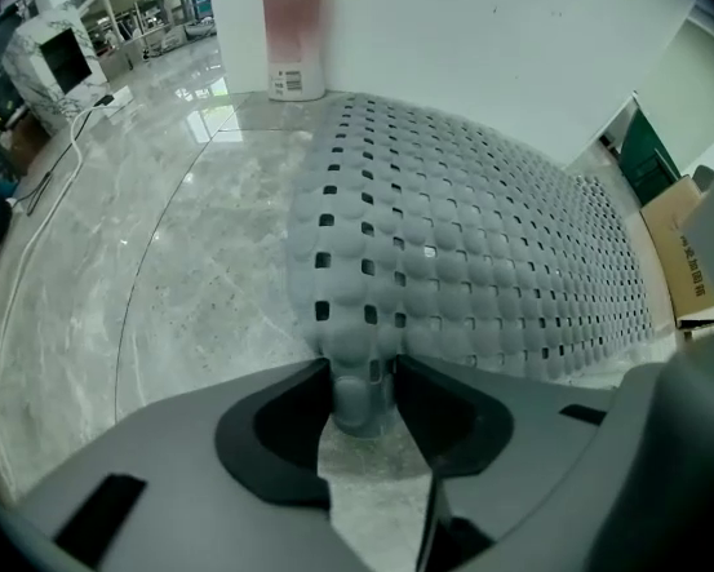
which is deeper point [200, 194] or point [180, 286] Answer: point [200, 194]
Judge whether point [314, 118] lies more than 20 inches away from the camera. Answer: no
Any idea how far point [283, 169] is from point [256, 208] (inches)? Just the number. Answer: 2.1
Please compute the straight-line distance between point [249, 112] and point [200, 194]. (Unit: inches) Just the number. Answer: 6.5
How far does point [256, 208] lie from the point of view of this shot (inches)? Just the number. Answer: 6.2
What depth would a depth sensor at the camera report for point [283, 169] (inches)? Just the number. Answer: 6.8
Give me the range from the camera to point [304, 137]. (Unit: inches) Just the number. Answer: 7.5
